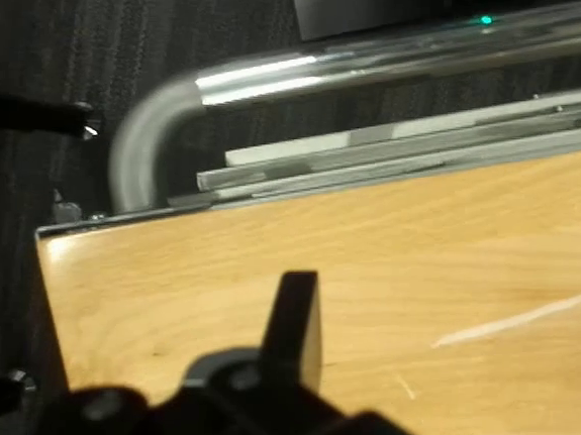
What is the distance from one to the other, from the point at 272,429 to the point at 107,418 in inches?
0.96

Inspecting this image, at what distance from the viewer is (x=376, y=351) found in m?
0.31

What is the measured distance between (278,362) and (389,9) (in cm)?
104.0

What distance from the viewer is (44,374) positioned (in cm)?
126.1

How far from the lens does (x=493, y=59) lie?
326 millimetres

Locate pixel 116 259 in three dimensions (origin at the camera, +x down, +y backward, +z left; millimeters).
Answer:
(18, -327, 72)

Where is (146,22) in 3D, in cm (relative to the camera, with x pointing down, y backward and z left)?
(-29.3, -118.4, 21.1)

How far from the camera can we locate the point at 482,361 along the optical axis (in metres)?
0.30

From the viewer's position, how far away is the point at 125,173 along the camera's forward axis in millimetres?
348

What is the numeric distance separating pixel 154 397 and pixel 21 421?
1.04 meters

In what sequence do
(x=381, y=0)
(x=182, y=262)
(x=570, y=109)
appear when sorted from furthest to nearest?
(x=381, y=0), (x=570, y=109), (x=182, y=262)

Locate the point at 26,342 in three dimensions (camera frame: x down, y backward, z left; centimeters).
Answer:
(20.3, -126.2, 41.6)

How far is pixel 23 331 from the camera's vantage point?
4.136ft

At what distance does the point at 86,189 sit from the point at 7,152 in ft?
0.43

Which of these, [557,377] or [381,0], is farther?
[381,0]

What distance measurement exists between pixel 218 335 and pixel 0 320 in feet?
3.42

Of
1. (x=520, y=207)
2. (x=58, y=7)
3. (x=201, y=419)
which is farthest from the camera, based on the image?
(x=58, y=7)

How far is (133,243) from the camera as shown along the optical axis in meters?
0.33

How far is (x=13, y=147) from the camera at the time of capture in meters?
1.24

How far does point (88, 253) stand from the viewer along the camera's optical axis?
0.33 metres

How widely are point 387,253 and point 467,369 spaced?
0.198 ft

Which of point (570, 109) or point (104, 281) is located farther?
point (570, 109)

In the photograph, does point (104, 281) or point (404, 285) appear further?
point (104, 281)
